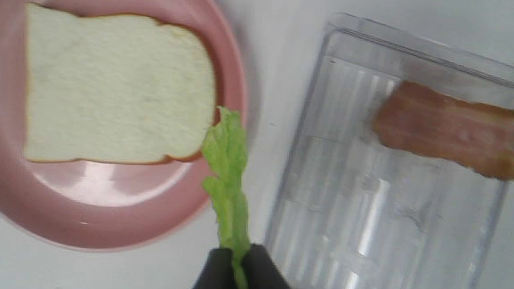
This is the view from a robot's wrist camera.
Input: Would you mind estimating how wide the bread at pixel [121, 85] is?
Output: Just about 5.0 inches.
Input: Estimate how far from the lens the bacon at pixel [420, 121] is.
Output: Maybe 12.4 inches.
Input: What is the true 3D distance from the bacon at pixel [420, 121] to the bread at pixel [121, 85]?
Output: About 8.3 inches, straight-line.
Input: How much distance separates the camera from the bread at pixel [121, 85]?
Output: The bread at pixel [121, 85] sits about 11.9 inches away.
